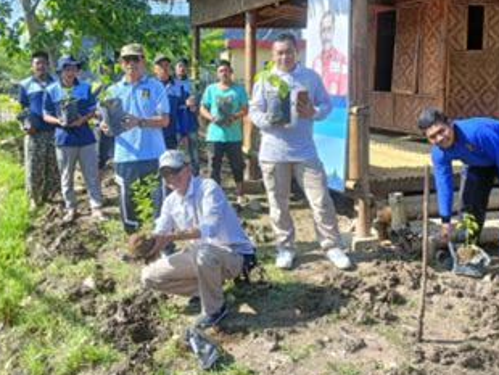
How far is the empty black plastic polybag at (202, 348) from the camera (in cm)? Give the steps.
Edges: (191, 327), (213, 367)
True size ~ 25.6 cm
Apparent size = sqrt((213 - 191)**2 + (367 - 327)**2) = 46 px
Focal length ~ 550 px
Distance = focal length * true size / apparent size = 550 * 25.6 / 46 = 306.1 cm
